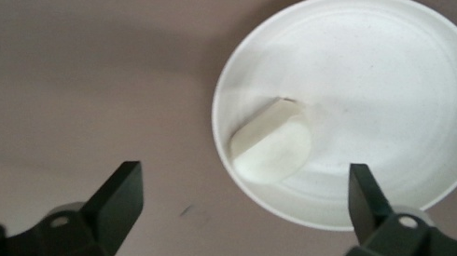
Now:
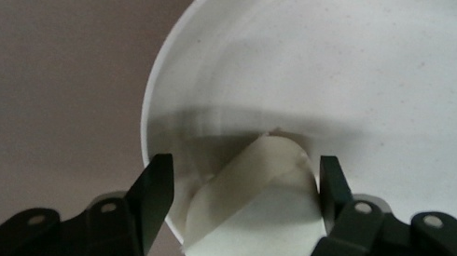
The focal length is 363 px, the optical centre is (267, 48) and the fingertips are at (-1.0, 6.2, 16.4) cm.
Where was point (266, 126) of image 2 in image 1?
[281, 94]
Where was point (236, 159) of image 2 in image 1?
[264, 112]
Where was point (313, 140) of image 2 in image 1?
[308, 105]
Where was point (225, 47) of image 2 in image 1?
[266, 48]
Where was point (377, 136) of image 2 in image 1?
[344, 105]
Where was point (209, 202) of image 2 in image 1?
[250, 133]
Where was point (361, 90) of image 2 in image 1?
[338, 78]
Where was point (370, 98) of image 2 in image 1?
[342, 83]
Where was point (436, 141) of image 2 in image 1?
[376, 110]
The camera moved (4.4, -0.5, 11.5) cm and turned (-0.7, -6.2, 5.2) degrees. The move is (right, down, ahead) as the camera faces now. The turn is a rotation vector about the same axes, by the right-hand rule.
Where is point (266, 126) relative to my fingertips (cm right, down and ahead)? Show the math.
In image 1: (281, 94)
Lens distortion: small
Corrected for the turn = (281, 94) rotated by (0.7, 6.2, -5.2) degrees = (325, 87)
Shift in x = 325 - 266 = 59 px
Pixels from centre = 325 - 267 = 58 px
Depth = (focal length * move right - pixels from centre * move ahead) / shift = (363 * 4.4 - 58 * 11.5) / 59 = (1597.2 - 667) / 59 = 930.2 / 59 = 15.8 cm
Right of the camera = (x - centre x) * depth / focal length = (266 - 267) * 15.8 / 363 = 0.0 cm
Down from the camera = (y - centre y) * depth / focal length = (126 - 48) * 15.8 / 363 = 3.4 cm
From the fingertips = (right, down, depth) - fingertips = (0.0, 3.4, 15.8) - (-1.0, 6.2, 16.4) = (1.0, -2.8, -0.6) cm
If I closed now, would that point be between the fingertips? no
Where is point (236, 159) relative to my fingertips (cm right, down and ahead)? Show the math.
In image 1: (264, 112)
Lens distortion: small
Corrected for the turn = (264, 112) rotated by (0.7, 6.2, -5.2) degrees = (309, 106)
Shift in x = 309 - 236 = 73 px
Pixels from centre = 309 - 267 = 42 px
Depth = (focal length * move right - pixels from centre * move ahead) / shift = (363 * 4.4 - 42 * 11.5) / 73 = (1597.2 - 483) / 73 = 1114.2 / 73 = 15.3 cm
Right of the camera = (x - centre x) * depth / focal length = (236 - 267) * 15.3 / 363 = -1.3 cm
Down from the camera = (y - centre y) * depth / focal length = (159 - 48) * 15.3 / 363 = 4.7 cm
From the fingertips = (right, down, depth) - fingertips = (-1.3, 4.7, 15.3) - (-1.0, 6.2, 16.4) = (-0.3, -1.5, -1.1) cm
If I closed now, would that point be between the fingertips? maybe
